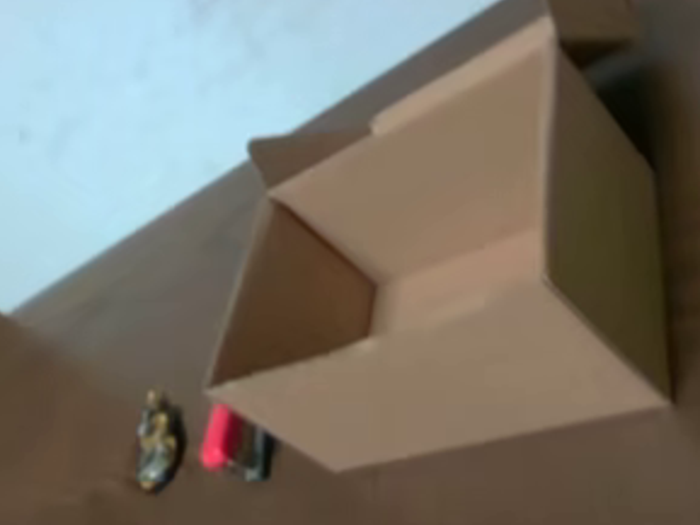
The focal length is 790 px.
How far away from the viewer does the point at x=37, y=66 sit? In mm, please. -> 741
How far away from the viewer does the point at x=345, y=441 sit? In mm, please. -> 398
How far away from the viewer does the point at x=175, y=521 sit? In mm, please. -> 517
